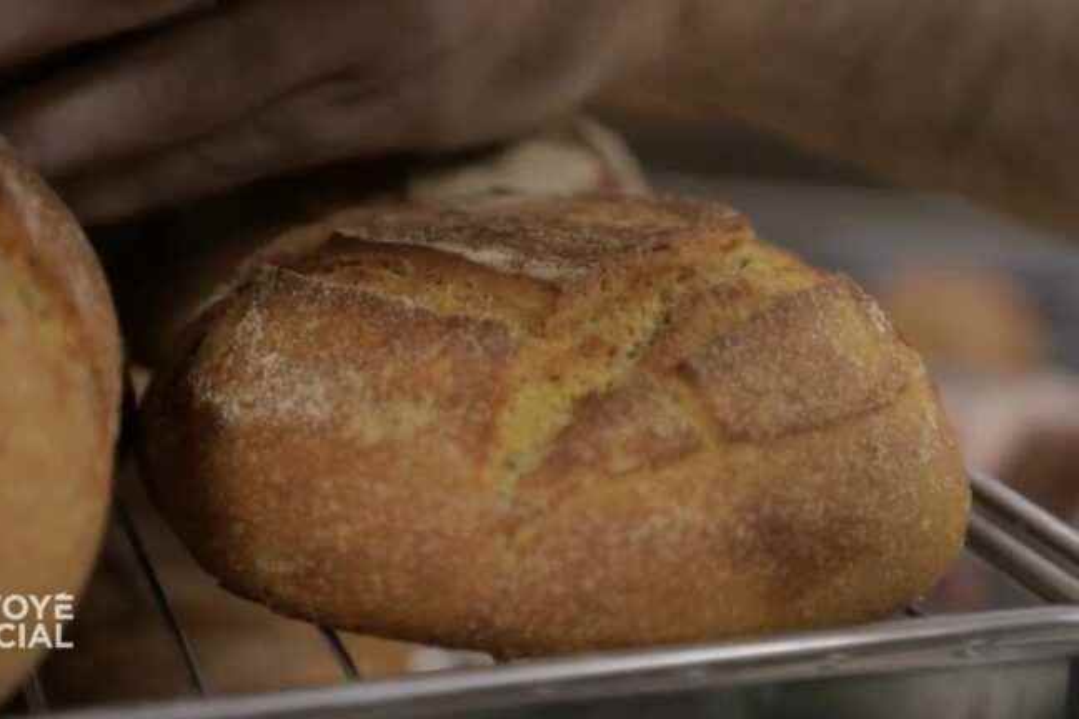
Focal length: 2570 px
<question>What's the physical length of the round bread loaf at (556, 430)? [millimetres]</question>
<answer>165 millimetres</answer>
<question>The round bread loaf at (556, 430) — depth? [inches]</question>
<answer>20.4 inches</answer>
